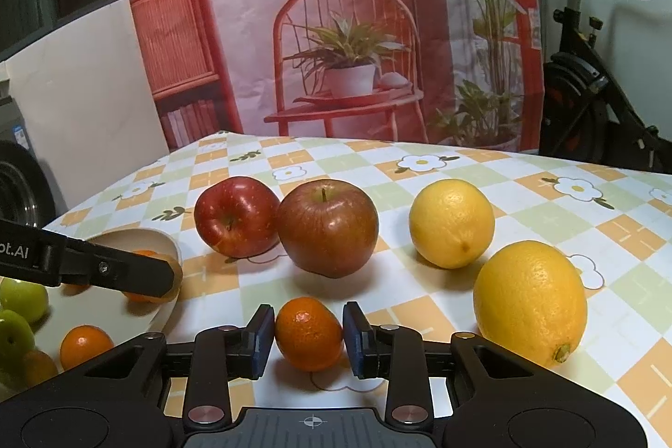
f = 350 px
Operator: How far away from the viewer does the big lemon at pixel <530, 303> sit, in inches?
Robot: 5 in
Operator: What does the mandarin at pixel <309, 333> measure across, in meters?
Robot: 0.03 m
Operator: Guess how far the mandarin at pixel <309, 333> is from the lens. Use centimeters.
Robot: 14 cm
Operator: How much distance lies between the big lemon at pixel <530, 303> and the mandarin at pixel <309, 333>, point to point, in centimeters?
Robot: 9 cm
